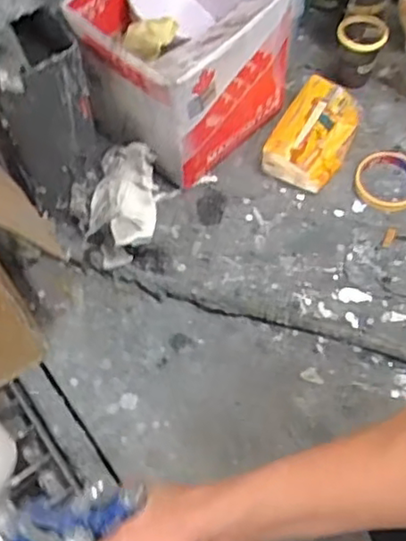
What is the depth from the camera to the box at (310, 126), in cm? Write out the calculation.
Opposite edges: (343, 87), (285, 183)
Real span parallel to the image plane ~ 15.7 cm
Span in the image = sqrt((343 - 285)**2 + (183 - 87)**2) = 112 px
Focal length ~ 660 px
Distance from the camera = focal length * real span / span in the image = 660 * 15.7 / 112 = 92.5 cm
